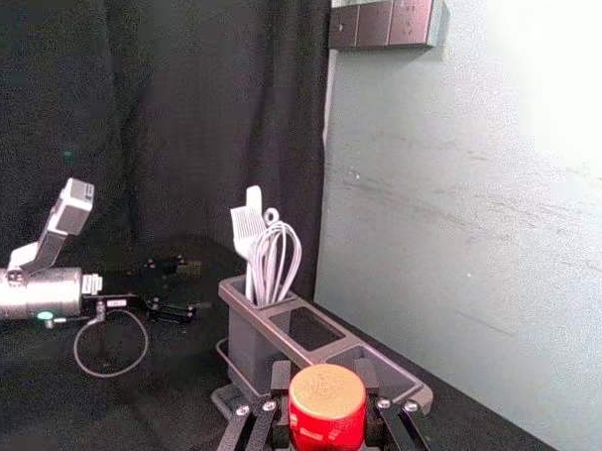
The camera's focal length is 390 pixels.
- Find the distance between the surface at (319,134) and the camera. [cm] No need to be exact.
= 99
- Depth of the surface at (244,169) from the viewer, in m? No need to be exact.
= 0.98
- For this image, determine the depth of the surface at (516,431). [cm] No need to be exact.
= 46
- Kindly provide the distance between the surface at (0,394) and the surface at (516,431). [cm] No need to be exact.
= 61
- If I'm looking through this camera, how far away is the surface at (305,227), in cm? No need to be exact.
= 106
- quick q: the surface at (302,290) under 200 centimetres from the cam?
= yes
